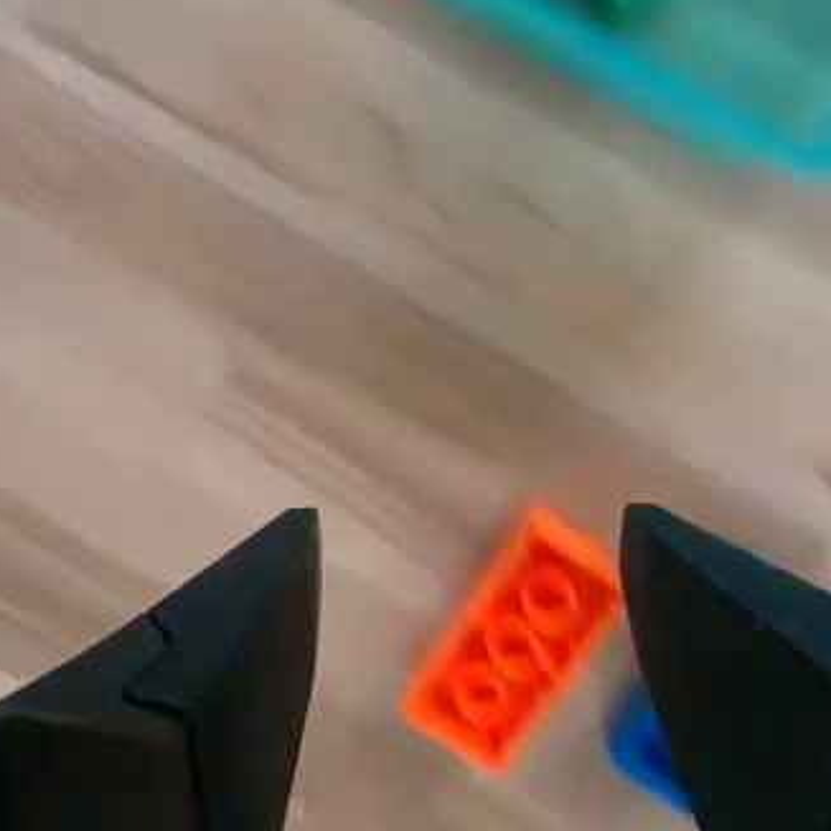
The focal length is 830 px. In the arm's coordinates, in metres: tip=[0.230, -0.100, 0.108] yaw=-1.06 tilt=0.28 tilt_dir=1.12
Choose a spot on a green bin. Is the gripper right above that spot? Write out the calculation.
Green bin: at (768, 31)
Where the gripper would land: (513, 408)
Offset right in the picture ≈ 0.061 m
Offset up in the picture ≈ 0.097 m
Picture right, in the arm's axes = (cos(yaw), sin(yaw)) = (cos(-1.06), sin(-1.06)) = (0.489, -0.872)
Picture up, in the arm's axes = (-sin(yaw), cos(yaw)) = (0.872, 0.489)
Move = offset right × picture right + offset up × picture up = 0.061 × (0.489, -0.872) + 0.097 × (0.872, 0.489) = (0.114, -0.006) m
New position = tip + move = (0.230, -0.100) + (0.114, -0.006) = (0.344, -0.106) m
Length of the move = √(0.114² + (-0.006)²) = 0.114 m
Lined up (within 0.02 m)? 0.114 ≥ 0.02, so no
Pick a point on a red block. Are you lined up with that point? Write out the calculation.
Red block: at (514, 639)
Where the gripper would land: (513, 408)
Offset right in the picture ≈ 0.003 m
Offset up in the picture ≈ -0.058 m
Picture right, in the arm's axes = (cos(yaw), sin(yaw)) = (cos(-1.06), sin(-1.06)) = (0.489, -0.872)
Picture up, in the arm's axes = (-sin(yaw), cos(yaw)) = (0.872, 0.489)
Move = offset right × picture right + offset up × picture up = 0.003 × (0.489, -0.872) + (-0.058) × (0.872, 0.489) = (-0.049, -0.031) m
New position = tip + move = (0.230, -0.100) + (-0.049, -0.031) = (0.181, -0.131) m
Length of the move = √((-0.049)² + (-0.031)²) = 0.058 m
Lined up (within 0.02 m)? 0.058 ≥ 0.02, so no
